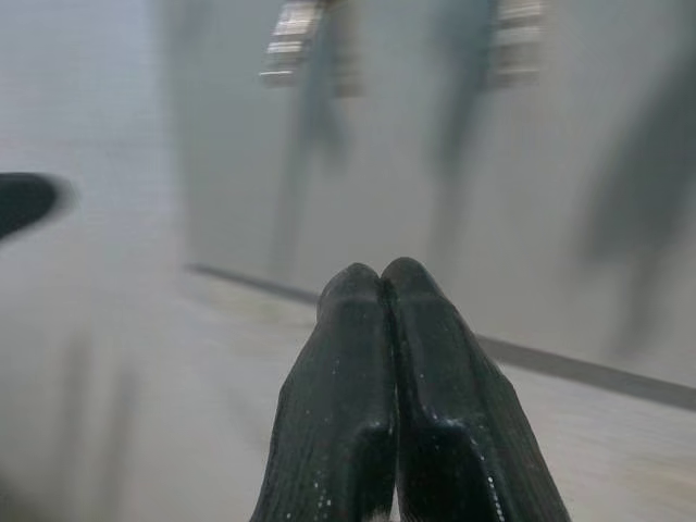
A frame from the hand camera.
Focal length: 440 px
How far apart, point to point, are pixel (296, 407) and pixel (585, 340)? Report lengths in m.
0.136
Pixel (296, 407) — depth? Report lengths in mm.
61
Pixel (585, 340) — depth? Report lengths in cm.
15.9
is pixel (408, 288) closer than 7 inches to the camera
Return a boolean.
True
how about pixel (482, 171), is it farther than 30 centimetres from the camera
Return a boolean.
False
